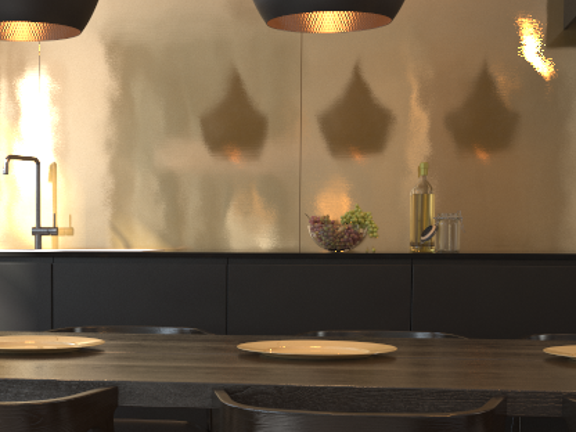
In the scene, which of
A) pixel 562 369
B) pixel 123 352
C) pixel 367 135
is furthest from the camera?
pixel 367 135

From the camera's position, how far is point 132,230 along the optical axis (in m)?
5.00

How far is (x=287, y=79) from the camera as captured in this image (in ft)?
16.3

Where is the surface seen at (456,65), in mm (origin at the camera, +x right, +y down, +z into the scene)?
(642, -575, 4929)

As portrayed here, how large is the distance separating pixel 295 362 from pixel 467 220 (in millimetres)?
2444

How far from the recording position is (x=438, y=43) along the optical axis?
4935 mm

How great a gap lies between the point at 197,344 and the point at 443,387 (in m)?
0.95

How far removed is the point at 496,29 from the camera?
4.92 meters

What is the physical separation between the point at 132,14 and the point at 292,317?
1.54 m

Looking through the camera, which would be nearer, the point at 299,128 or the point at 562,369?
the point at 562,369

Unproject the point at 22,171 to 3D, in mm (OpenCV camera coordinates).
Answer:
(-1100, -190, 5038)

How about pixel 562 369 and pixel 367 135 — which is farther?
pixel 367 135

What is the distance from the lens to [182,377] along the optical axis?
7.46 feet

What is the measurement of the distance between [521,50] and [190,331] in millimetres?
1989

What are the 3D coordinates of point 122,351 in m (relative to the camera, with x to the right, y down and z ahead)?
(-0.38, 0.31, 2.79)

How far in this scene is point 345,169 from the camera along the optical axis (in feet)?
16.2

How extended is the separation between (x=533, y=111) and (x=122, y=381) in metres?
3.05

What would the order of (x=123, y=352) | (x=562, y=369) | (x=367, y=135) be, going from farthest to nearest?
(x=367, y=135), (x=123, y=352), (x=562, y=369)

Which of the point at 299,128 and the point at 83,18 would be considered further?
the point at 299,128

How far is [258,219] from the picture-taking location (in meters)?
4.97

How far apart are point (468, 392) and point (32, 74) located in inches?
130

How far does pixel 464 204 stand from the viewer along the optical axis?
492cm

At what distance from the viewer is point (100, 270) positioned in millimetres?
4297
